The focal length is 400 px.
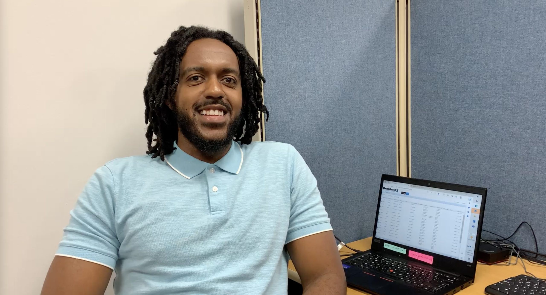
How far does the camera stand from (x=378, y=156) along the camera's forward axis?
1548 millimetres

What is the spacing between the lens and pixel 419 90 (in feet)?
5.12

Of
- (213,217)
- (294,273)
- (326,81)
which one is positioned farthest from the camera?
(326,81)

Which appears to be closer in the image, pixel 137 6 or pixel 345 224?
pixel 137 6

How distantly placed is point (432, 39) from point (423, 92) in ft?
0.64

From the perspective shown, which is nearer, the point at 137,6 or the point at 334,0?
the point at 137,6

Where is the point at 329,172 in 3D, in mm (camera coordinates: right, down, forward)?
(197, 87, 1409)

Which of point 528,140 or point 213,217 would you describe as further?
point 528,140

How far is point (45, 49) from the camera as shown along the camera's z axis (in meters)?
1.04

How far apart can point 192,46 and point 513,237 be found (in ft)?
3.82

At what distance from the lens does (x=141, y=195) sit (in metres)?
0.94

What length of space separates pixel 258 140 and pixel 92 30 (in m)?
0.56

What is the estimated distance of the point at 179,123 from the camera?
1.05 m

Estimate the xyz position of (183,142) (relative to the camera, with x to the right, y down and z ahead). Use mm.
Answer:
(-238, -14, 1068)

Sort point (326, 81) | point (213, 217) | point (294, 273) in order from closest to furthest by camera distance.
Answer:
point (213, 217) < point (294, 273) < point (326, 81)

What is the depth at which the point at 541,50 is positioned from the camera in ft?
4.01

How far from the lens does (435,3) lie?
1.48m

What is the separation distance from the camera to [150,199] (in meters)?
0.94

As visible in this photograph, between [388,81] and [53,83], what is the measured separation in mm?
1137

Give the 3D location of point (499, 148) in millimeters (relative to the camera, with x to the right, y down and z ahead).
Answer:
(747, 2, 1328)

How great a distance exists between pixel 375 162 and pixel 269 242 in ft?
2.34

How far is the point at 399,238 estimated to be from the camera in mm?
1277

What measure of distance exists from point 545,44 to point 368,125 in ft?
1.95
